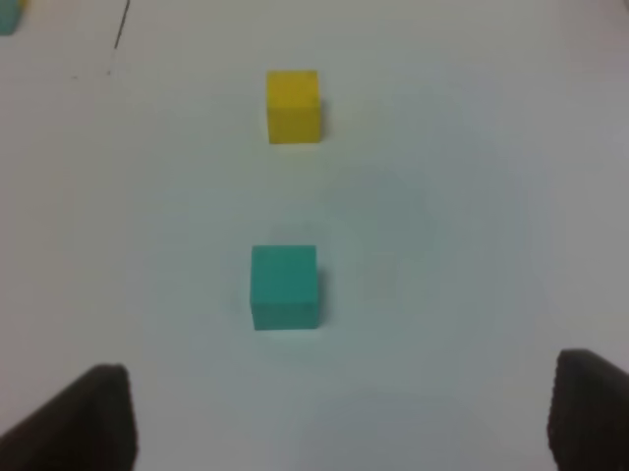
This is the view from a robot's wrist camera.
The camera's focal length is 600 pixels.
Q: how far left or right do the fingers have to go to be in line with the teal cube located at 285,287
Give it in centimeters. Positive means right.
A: -1.4
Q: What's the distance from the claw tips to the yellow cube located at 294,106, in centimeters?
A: 34.9
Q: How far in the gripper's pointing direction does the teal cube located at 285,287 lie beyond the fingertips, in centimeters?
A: 22.0
